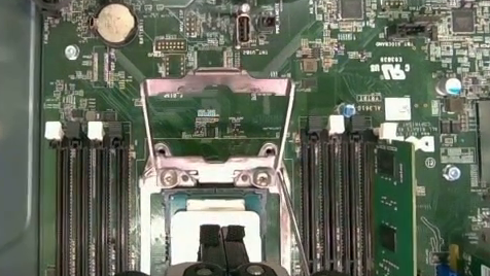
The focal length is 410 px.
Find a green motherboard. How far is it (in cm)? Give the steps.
Position in the image: (308, 115)
Edge pixels: (43, 136), (487, 143)
Size in pixels = √((487 − 43)² + (143 − 136)²) = 444 px
Physical size ≈ 21.9 cm
Distance from the camera = focal length × physical size / size in pixels = 410 × 21.9 / 444 = 20.2 cm
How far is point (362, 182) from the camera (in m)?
0.20
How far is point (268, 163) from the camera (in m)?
0.20
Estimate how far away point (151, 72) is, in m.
0.21
